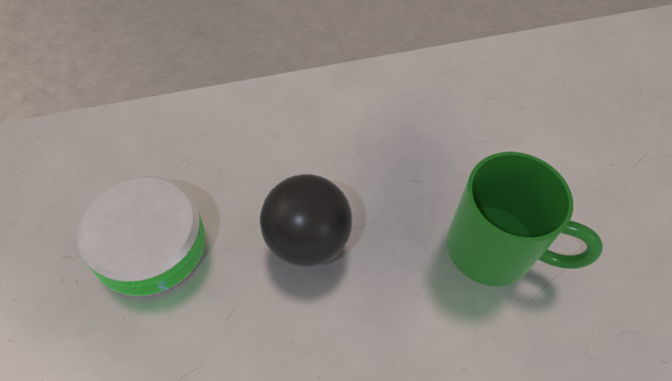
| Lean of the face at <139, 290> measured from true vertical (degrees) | 0 |
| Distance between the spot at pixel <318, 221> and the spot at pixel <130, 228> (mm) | 135 |
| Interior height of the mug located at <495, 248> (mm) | 69 |
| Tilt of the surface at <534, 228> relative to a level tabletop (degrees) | 89 |
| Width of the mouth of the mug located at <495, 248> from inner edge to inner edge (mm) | 64 |
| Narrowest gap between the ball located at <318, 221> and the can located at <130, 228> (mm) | 44 |
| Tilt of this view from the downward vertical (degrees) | 32 |
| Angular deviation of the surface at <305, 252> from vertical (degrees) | 20 |
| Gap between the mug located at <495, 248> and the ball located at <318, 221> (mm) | 75 |
